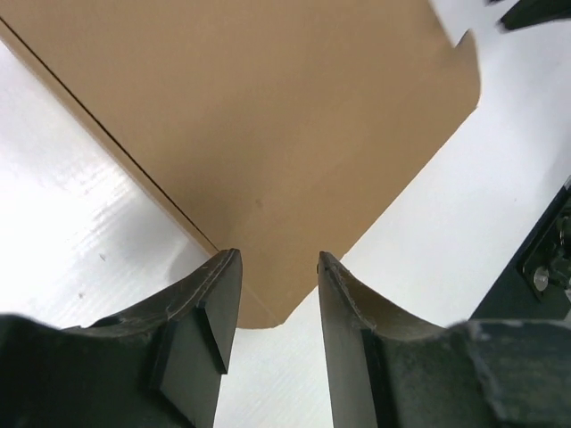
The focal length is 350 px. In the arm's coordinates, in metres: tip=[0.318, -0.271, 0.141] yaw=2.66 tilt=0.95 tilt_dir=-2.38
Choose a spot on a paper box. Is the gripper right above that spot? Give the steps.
Paper box: pixel (268, 116)
Going straight down, the gripper lands at: (232, 238)
Offset right in the image ≈ 0.021 m
Offset up in the image ≈ 0.076 m
Image right, in the arm's axes = (cos(yaw), sin(yaw)) = (cos(2.66), sin(2.66)) = (-0.886, 0.463)
Image up, in the arm's axes = (-sin(yaw), cos(yaw)) = (-0.463, -0.886)
Move = offset right · image right + offset up · image up = 0.021 · (-0.886, 0.463) + 0.076 · (-0.463, -0.886) = (-0.054, -0.058) m
Goal = tip + move = (0.318, -0.271) + (-0.054, -0.058) = (0.264, -0.329) m
Length of the move = √((-0.054)² + (-0.058)²) = 0.079 m
Lined up (within 0.02 m)? 0.079 ≥ 0.02, so no
